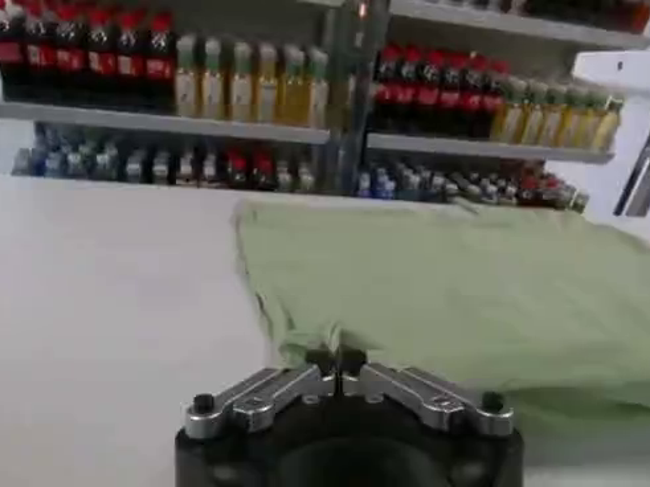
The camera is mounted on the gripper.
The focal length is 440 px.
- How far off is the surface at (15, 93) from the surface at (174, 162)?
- 42.8 cm
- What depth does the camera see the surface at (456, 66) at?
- 130.1 cm
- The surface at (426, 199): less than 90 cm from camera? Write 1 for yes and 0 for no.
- 0
